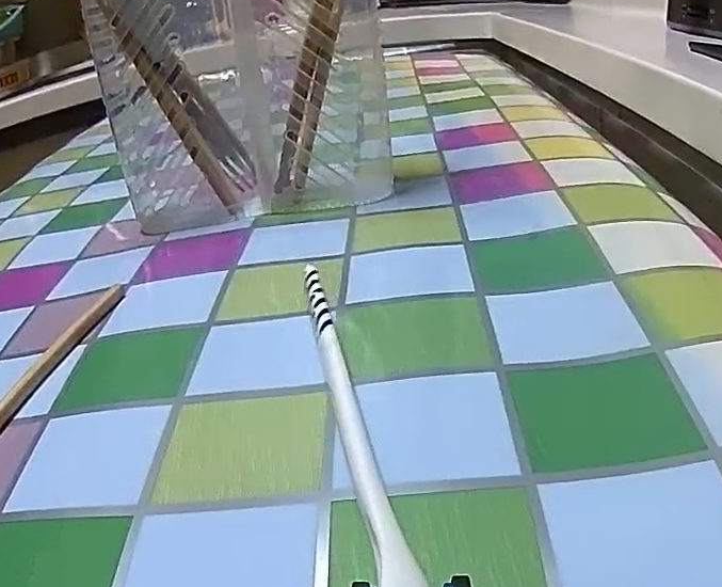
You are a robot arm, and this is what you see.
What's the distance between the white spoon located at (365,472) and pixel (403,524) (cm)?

1.8 cm

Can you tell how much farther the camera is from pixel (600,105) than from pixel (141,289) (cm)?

20.1 cm

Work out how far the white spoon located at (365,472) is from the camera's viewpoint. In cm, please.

15.8 cm

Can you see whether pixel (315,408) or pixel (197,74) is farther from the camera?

Pixel (197,74)

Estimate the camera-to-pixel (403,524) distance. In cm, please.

14.7 cm

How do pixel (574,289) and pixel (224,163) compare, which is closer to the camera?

Pixel (574,289)

